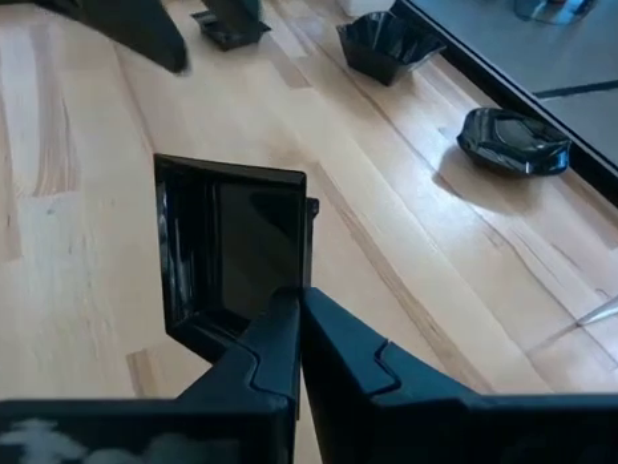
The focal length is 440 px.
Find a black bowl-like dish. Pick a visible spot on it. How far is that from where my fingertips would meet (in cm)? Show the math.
Where the fingertips would meet: at (308, 310), depth ≈ 10.9 cm
Black bowl-like dish: at (509, 141), depth ≈ 35.4 cm
Ahead = object depth - fingertip depth = 35.4 - 10.9 = 24.5 cm
Right of the fingertips ≈ 19.0 cm
Down from the fingertips ≈ -9.6 cm
Total distance = sqrt(ahead^2 + right^2 + down^2) = sqrt(24.5^2 + 19.0^2 + (-9.6)^2) = 32.5 cm
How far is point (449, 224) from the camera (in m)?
0.325
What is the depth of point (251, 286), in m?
0.132
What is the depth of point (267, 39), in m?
0.464
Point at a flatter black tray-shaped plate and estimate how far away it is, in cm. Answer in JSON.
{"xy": [231, 206], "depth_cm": 12.8}
